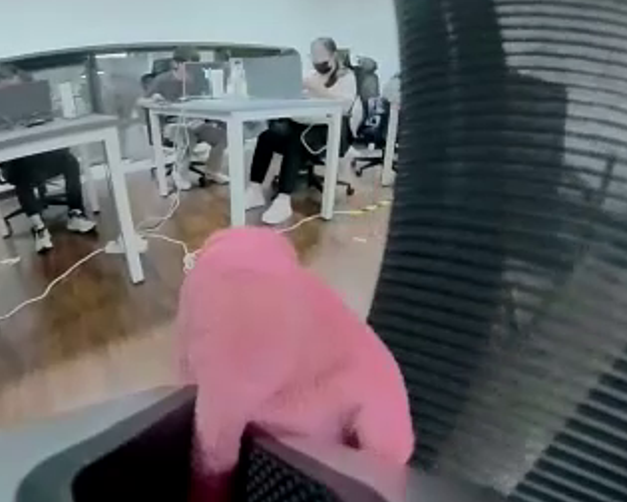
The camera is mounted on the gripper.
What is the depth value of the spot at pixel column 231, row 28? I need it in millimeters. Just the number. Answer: 2893
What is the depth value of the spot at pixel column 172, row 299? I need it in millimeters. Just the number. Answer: 1173
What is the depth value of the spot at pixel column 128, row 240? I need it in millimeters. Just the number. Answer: 1091
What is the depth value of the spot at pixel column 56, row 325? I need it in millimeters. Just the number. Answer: 895
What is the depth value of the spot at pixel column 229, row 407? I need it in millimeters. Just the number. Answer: 87
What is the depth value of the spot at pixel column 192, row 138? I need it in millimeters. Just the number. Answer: 2172
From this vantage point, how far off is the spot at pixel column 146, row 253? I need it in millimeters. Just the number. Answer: 1430
